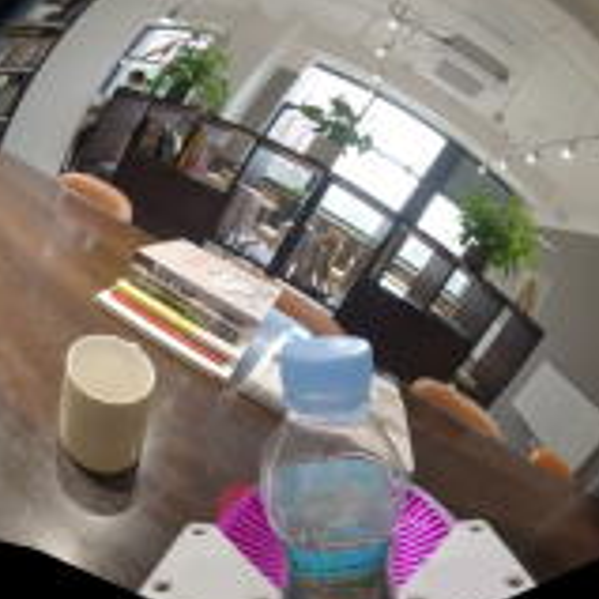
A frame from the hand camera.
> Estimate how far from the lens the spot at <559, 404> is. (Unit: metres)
approximately 2.62 metres
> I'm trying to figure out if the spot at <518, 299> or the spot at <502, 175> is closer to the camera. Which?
the spot at <518, 299>
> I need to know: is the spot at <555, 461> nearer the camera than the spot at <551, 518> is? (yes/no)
no
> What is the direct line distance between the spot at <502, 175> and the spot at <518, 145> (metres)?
approximately 0.80 metres
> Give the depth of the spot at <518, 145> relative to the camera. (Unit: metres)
approximately 4.54 metres
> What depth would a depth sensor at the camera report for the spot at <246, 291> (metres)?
approximately 0.57 metres
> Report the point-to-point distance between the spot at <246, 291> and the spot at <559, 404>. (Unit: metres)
approximately 3.73 metres
